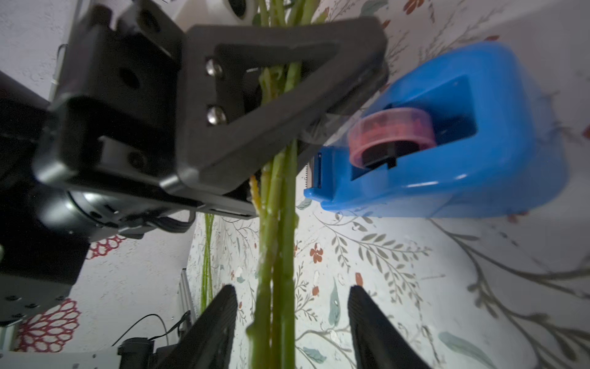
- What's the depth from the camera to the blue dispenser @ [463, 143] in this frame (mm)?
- It's about 71 millimetres away.
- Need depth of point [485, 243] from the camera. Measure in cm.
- Point [485, 243] sits about 9.8 centimetres away.
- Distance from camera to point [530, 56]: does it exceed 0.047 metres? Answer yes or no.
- yes
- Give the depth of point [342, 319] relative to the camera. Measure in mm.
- I'd estimate 155 millimetres.
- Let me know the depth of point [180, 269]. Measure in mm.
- Roughly 720 millimetres.
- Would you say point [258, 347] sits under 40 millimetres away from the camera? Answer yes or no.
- no
